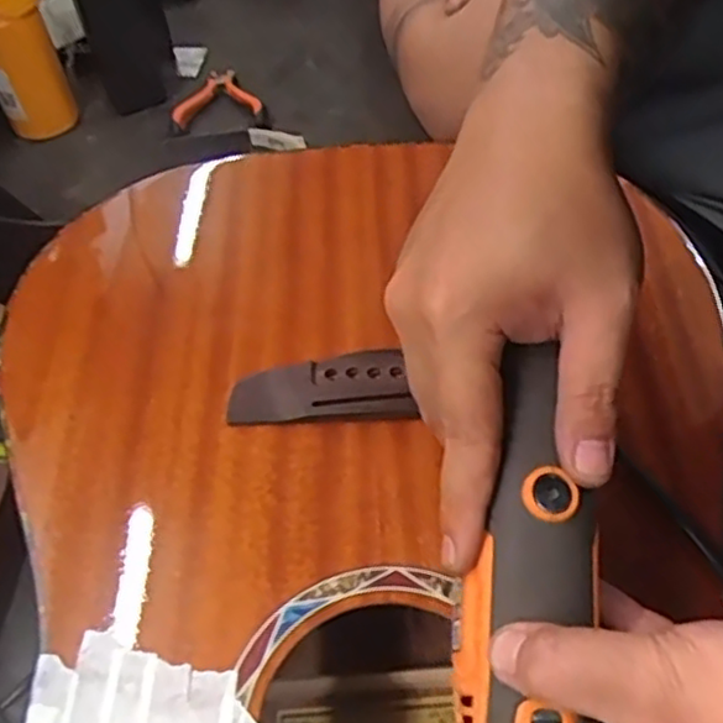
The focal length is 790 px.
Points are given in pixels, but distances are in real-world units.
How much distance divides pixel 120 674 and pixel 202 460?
0.10 meters

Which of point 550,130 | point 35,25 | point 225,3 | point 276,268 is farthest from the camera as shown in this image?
point 225,3

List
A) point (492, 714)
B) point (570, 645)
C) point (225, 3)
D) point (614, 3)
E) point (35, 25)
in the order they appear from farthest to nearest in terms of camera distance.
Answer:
point (225, 3)
point (35, 25)
point (614, 3)
point (492, 714)
point (570, 645)

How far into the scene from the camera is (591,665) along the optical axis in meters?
0.21

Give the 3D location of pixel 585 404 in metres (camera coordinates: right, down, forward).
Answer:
(0.072, 0.014, 0.255)

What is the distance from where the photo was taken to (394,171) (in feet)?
1.62

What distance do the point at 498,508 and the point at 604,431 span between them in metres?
0.04

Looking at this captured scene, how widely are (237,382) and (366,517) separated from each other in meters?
0.10

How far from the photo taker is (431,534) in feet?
1.14

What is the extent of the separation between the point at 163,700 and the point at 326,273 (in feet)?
0.78

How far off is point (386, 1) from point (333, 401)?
46.9cm

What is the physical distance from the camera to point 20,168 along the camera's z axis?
760 mm

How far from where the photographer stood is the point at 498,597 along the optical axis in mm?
253

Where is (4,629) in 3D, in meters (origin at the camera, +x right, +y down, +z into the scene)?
(-0.200, 0.150, 0.446)

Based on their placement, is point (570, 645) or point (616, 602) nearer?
point (570, 645)

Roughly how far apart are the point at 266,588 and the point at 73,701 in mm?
86

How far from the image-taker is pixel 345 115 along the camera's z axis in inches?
29.37

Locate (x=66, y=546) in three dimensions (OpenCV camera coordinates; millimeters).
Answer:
(-133, 83, 359)

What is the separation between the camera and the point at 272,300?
0.44m

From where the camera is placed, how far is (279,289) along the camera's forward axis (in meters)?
0.44

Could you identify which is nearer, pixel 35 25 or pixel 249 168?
pixel 249 168

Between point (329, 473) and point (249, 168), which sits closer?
point (329, 473)

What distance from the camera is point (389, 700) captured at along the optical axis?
0.41m
